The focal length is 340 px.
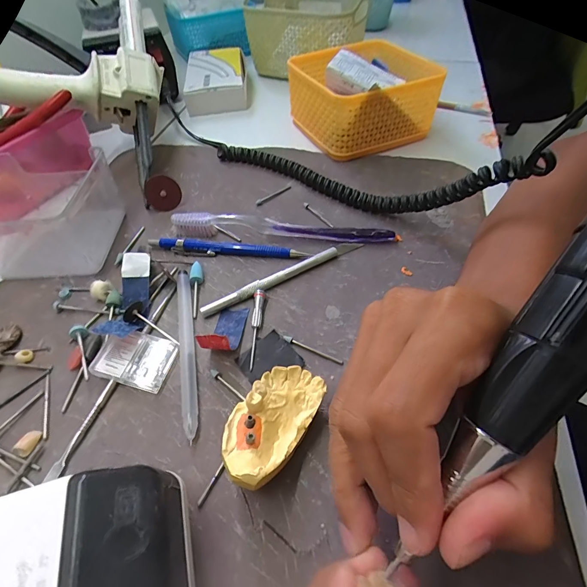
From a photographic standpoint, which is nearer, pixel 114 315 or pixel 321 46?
pixel 114 315

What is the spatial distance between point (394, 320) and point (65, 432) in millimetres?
199

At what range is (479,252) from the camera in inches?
9.05

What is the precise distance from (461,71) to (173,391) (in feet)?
2.100

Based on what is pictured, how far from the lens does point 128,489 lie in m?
0.125

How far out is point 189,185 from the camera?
35.0 centimetres

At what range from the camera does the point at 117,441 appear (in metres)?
0.193

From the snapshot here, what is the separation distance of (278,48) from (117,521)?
54.8 cm

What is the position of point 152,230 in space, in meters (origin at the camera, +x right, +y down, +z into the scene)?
(-0.130, -0.058, 0.310)

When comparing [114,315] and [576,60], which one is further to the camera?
[576,60]

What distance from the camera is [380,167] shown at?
34.8 centimetres

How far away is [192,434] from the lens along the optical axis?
0.189 m

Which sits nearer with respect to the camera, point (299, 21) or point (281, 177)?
point (281, 177)

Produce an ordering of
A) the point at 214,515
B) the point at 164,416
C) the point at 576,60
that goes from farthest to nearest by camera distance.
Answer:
the point at 576,60
the point at 164,416
the point at 214,515

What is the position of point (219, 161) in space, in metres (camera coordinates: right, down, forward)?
(-0.081, -0.145, 0.369)

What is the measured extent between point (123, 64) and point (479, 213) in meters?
0.362

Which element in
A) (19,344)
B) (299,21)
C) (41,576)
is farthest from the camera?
(299,21)

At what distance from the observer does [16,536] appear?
11.0cm

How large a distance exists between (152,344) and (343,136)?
0.265 meters

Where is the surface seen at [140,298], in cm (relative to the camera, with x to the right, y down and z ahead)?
(-11.4, 0.3, 24.9)

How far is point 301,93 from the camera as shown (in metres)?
0.369

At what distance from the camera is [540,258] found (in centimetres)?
19.4

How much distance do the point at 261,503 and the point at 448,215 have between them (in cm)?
26.4
